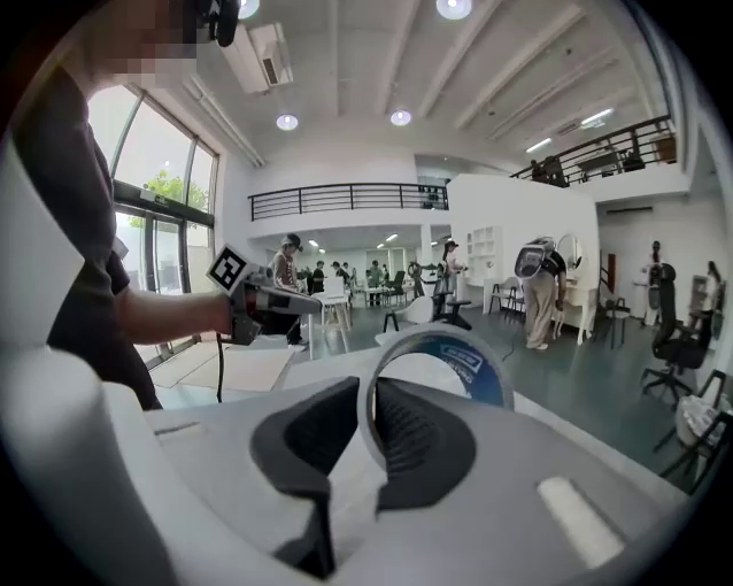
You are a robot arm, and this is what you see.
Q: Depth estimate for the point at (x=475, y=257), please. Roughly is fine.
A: 13 ft
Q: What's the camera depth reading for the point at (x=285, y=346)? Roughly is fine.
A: 9 ft
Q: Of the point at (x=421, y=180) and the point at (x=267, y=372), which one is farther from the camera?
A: The point at (x=421, y=180)
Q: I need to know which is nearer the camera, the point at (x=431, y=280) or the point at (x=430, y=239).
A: The point at (x=431, y=280)
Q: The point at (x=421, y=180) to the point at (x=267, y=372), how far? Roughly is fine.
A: 27 ft
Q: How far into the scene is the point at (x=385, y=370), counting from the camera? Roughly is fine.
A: 2 ft
